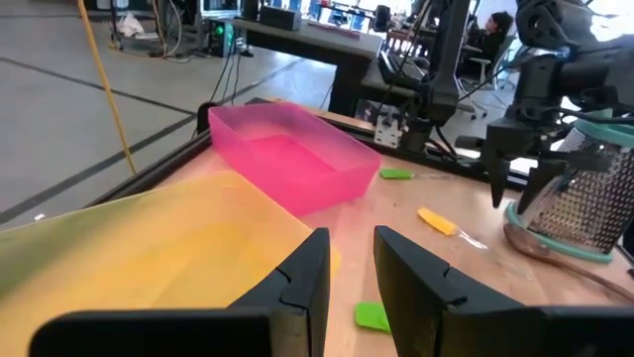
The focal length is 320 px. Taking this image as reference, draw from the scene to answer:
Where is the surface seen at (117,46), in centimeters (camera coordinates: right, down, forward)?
(-263.2, -176.3, 413.2)

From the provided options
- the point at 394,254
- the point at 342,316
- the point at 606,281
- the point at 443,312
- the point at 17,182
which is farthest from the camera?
the point at 17,182

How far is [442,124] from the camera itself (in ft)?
2.18

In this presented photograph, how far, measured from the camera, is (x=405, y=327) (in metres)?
0.08

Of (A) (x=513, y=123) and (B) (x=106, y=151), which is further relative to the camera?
(B) (x=106, y=151)

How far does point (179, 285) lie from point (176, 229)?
2.91 inches

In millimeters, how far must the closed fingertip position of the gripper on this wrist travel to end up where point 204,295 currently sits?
250

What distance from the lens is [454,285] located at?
6.5 cm

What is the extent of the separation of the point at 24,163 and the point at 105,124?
662 millimetres

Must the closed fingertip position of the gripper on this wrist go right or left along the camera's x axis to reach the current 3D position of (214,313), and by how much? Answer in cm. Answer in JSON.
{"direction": "left", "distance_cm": 2.2}

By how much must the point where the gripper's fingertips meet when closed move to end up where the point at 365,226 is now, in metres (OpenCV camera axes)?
(0.054, 0.045, 0.347)

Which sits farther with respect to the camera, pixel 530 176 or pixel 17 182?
pixel 17 182

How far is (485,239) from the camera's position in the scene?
487mm

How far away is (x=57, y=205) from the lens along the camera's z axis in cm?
159.6

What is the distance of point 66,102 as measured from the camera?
2566mm

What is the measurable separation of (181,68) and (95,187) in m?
2.61

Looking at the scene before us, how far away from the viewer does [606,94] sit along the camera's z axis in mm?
354

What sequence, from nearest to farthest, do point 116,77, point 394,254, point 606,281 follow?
point 394,254 < point 606,281 < point 116,77

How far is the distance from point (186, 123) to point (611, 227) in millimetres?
2726

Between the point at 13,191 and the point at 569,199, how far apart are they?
2.25 meters

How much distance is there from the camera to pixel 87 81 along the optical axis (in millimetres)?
2983

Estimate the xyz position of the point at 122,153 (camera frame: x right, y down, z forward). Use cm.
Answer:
(-130.3, -18.8, 210.4)

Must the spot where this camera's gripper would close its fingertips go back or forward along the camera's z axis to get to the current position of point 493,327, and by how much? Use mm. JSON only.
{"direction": "back", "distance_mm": 65}

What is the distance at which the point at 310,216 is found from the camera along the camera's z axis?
450 millimetres

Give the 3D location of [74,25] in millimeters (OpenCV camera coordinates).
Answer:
(-3536, -2258, 4584)

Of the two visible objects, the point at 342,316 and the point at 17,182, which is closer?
the point at 342,316

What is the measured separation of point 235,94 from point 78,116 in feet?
4.43
